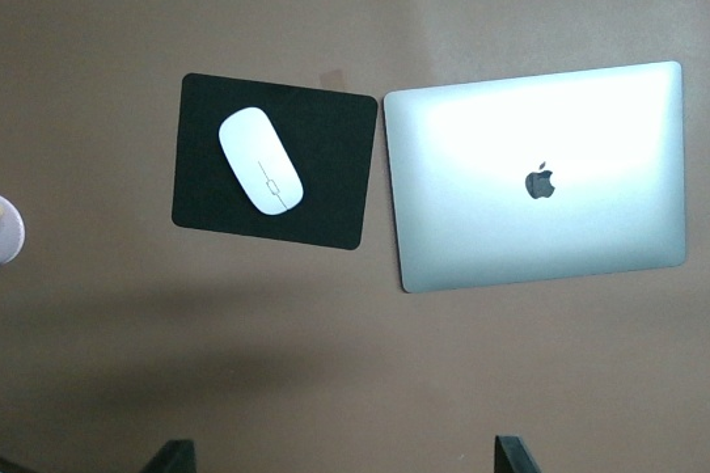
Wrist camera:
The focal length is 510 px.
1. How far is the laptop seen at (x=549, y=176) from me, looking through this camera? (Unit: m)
0.528 meters
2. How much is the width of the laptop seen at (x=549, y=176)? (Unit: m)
0.211 meters
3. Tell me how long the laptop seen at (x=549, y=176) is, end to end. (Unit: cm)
30.2 centimeters
